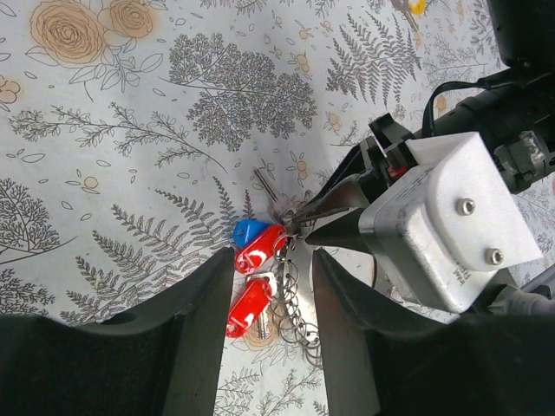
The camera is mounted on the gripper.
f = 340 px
the blue key near [247, 230] approach depth from fingertips (inches): 2.8
the red key near [269, 243] approach depth from fingertips (inches): 2.7
the blue key near [247, 230] lateral displacement from the jaws (inches): left by 0.8
